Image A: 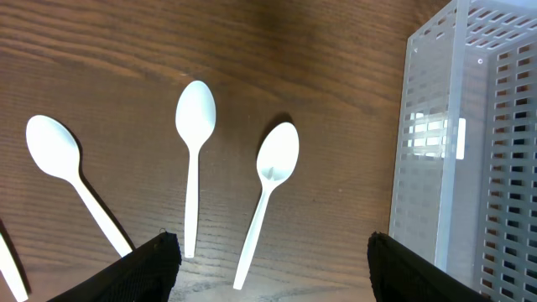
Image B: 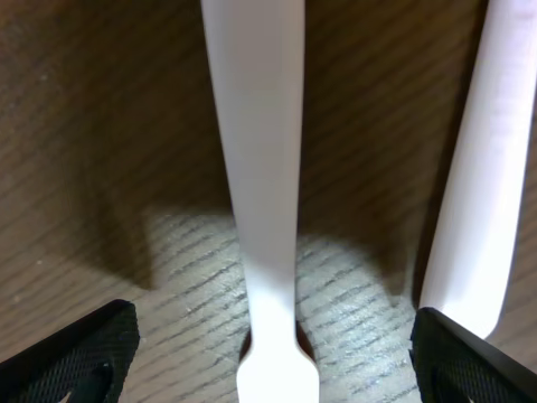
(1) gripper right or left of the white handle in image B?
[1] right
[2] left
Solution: 2
